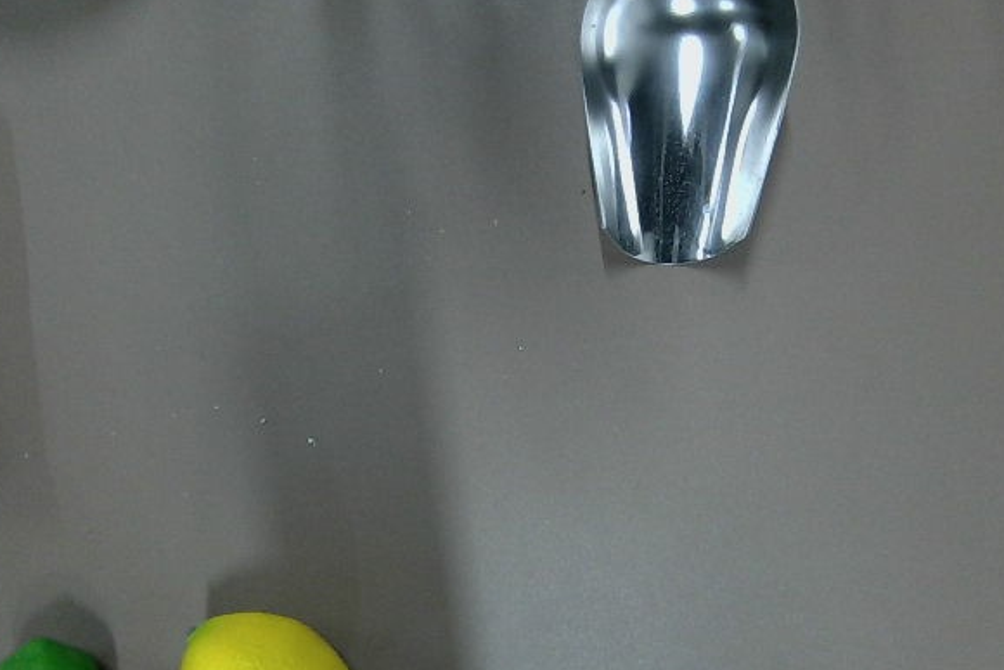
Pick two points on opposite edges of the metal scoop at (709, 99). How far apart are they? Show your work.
Actual size ≈ 9.1 cm
Edges: (585, 99), (785, 99)
Size in the image = 785 − 585 = 200 px
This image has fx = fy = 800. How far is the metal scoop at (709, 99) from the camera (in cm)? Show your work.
Depth = focal length × actual size ÷ size in the image = 800 × 9.1 ÷ 200 = 36.4 cm
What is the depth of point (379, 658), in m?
0.401
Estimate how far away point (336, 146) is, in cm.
40.0
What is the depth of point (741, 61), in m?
0.364
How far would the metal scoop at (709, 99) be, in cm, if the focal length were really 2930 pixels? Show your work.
Depth = focal length × actual size ÷ size in the image = 2930 × 9.1 ÷ 200 = 133.3 cm
